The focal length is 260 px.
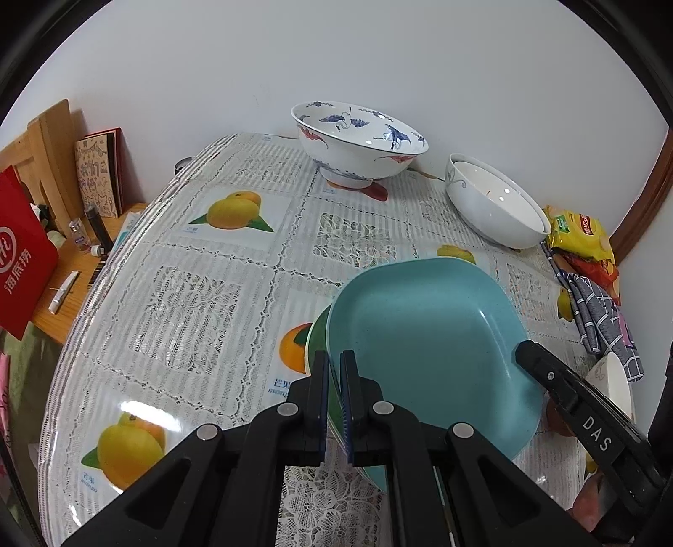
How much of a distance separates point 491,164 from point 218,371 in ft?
1.70

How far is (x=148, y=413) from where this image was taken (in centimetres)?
12.5

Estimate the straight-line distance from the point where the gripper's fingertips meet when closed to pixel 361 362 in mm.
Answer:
27

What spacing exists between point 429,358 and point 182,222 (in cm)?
25.3

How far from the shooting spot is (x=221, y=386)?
0.496 ft

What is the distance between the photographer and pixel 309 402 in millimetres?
83

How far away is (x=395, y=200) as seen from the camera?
32.2cm

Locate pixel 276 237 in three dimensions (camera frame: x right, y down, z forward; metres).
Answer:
(-0.052, -0.052, 0.236)

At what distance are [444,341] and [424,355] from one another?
19mm

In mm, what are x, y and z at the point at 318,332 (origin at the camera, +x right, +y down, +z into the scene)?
(-8, 24, 152)

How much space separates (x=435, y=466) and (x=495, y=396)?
0.11 meters

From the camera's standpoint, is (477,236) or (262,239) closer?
(262,239)

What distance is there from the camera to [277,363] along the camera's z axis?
0.17m

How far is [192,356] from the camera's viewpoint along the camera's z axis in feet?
0.52

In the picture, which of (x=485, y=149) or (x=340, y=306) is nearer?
(x=340, y=306)

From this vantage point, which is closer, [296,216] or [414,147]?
[296,216]

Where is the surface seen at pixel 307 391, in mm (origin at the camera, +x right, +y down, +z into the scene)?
(-9, 36, 91)

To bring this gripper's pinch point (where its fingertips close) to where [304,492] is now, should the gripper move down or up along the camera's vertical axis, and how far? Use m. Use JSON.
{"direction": "down", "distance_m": 0.087}

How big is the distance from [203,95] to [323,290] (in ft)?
1.38

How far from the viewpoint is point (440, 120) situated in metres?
0.33

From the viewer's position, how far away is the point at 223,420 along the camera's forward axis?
0.455ft

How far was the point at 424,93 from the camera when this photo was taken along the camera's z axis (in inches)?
11.75

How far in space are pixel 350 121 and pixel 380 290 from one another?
12.34 inches

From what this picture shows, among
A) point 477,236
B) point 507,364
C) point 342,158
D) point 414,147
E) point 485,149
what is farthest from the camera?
point 485,149

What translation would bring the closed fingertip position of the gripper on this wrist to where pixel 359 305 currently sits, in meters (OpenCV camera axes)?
(0.017, -0.027, 0.030)

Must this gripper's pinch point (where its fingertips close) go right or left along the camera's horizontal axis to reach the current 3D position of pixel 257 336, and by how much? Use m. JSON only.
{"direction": "left", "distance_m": 0.053}

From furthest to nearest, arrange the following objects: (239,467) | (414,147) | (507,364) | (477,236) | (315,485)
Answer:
(477,236), (414,147), (507,364), (315,485), (239,467)
